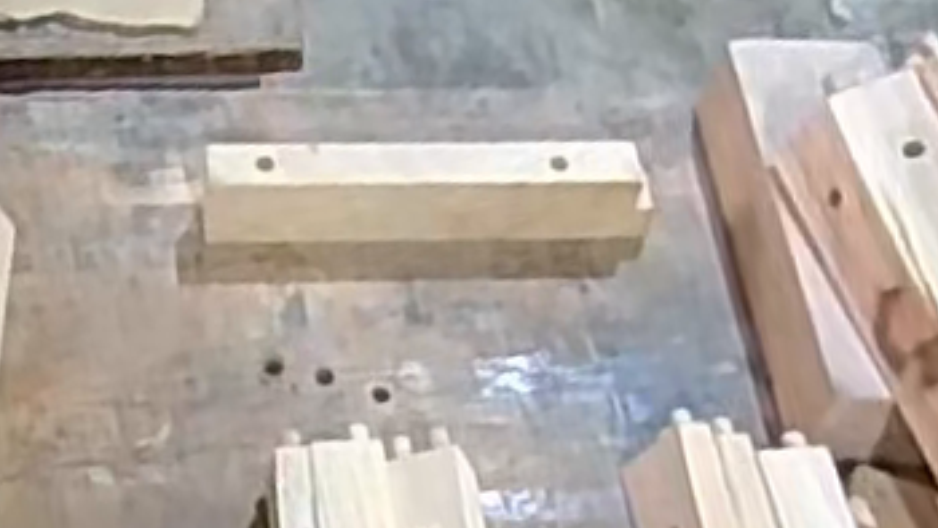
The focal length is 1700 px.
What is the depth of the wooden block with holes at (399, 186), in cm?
88.5
